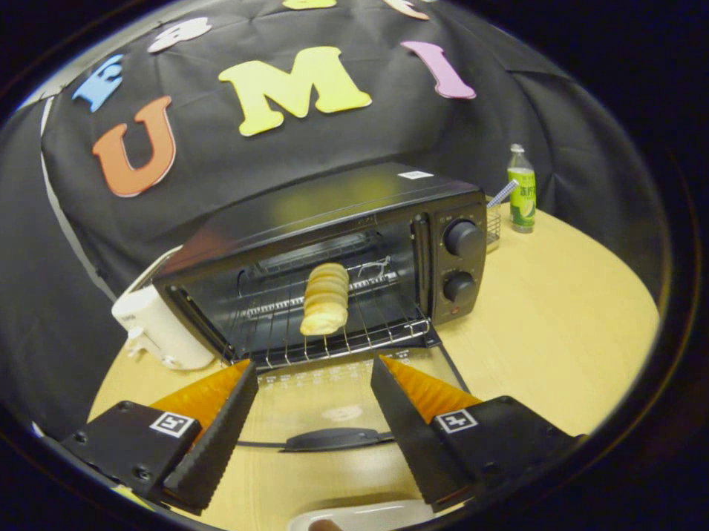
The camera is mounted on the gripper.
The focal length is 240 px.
<question>camera distance: the white appliance less than pixel (304,97)? If something is missing from the image, reply "N/A".</question>
<answer>yes</answer>
<question>distance camera pixel (200,424)
Measure in cm. Round it. Number only.</question>
<answer>6</answer>
<question>Which is nearer to us in this shot, pixel (143,190) or pixel (373,409)?</question>
<answer>pixel (373,409)</answer>
